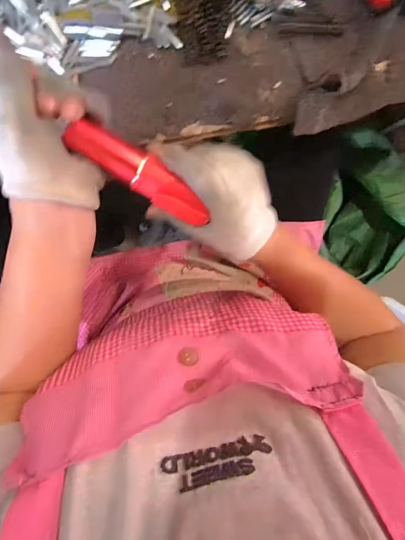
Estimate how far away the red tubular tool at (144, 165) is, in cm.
26.9
